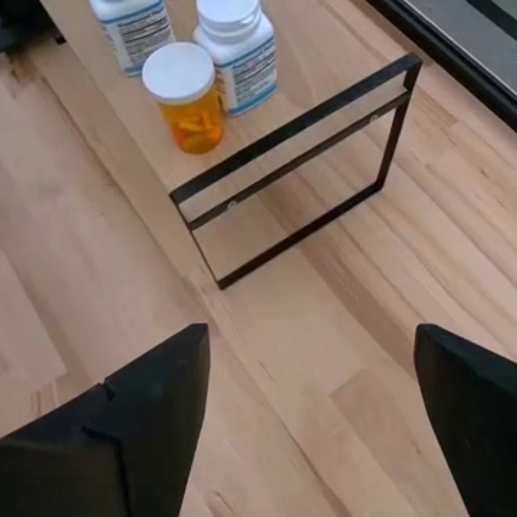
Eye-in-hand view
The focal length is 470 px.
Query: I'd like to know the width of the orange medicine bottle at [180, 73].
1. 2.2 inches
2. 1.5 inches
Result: 2. 1.5 inches
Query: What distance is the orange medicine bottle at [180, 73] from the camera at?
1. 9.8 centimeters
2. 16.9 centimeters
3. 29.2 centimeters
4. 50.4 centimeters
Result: 3. 29.2 centimeters
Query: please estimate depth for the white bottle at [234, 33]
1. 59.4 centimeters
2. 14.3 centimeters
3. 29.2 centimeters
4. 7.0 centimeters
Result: 3. 29.2 centimeters
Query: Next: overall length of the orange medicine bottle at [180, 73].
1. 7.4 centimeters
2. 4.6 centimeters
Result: 1. 7.4 centimeters
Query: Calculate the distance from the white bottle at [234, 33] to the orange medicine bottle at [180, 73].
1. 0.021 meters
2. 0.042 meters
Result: 2. 0.042 meters
